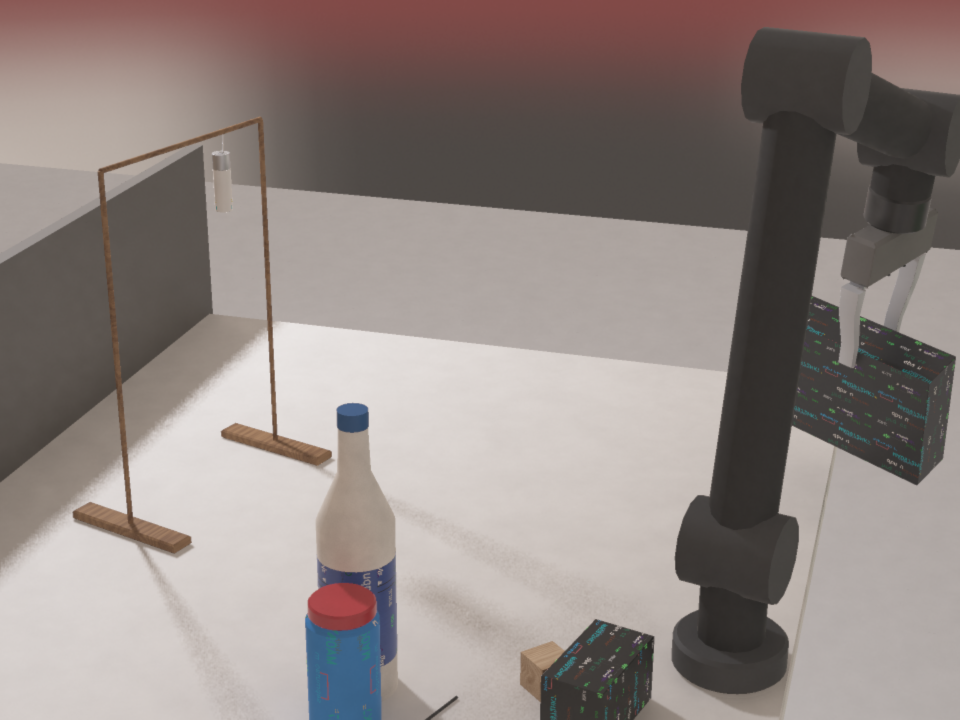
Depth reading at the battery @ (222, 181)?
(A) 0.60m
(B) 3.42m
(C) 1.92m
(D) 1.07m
C
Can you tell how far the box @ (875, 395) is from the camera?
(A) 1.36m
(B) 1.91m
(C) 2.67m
B
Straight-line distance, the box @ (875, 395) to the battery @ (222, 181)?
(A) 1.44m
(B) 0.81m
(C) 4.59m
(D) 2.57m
B
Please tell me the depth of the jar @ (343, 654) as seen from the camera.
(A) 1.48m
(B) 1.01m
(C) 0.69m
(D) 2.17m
A
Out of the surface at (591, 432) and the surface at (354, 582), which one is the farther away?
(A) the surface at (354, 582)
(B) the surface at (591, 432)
B
